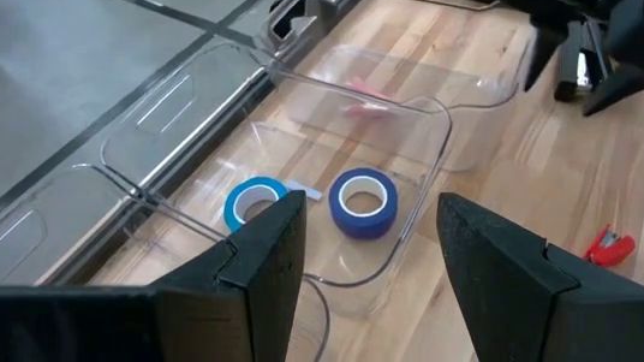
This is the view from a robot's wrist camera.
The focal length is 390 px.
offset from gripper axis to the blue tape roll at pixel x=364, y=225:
right: 1.1 cm / down: 12.3 cm
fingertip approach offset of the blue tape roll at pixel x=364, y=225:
19.9 cm
